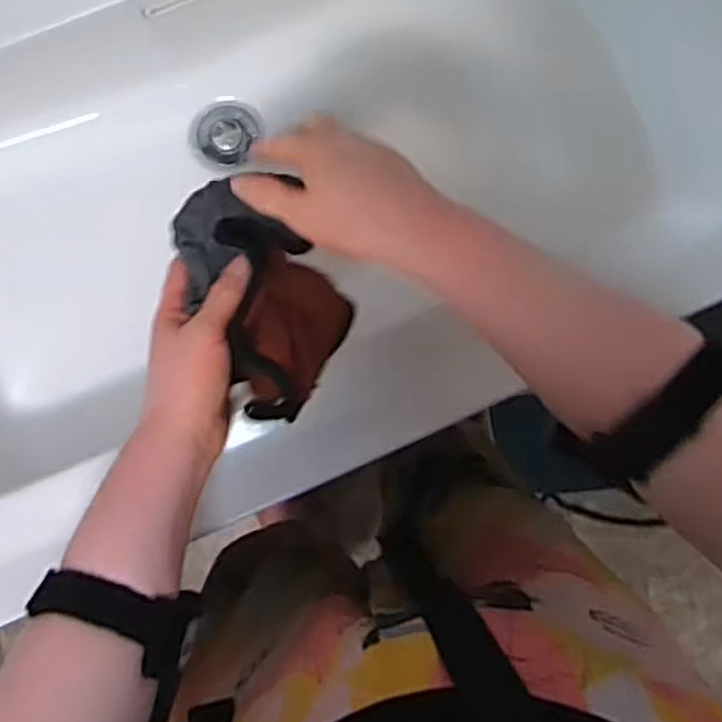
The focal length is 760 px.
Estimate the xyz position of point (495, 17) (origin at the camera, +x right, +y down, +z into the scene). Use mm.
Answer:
(123, -315, 644)

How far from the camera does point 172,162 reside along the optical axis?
72.4 centimetres

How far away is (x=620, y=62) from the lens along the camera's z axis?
0.606 meters

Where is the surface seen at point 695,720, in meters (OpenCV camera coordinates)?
(0.187, 0.191, 0.511)

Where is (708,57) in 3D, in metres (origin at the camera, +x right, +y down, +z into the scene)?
(0.287, -0.255, 0.605)

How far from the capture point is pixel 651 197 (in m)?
0.636

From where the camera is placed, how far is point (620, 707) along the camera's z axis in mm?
478

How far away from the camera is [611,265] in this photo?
67.3 cm

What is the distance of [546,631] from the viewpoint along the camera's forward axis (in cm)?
51.5

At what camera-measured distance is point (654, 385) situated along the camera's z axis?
0.374m

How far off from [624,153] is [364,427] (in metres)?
0.319

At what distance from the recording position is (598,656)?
518mm

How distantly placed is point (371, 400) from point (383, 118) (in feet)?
1.015

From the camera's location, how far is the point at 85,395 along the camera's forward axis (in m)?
0.717

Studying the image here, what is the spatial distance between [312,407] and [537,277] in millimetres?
244

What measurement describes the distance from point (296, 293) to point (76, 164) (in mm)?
335

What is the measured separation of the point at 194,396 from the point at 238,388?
81 millimetres
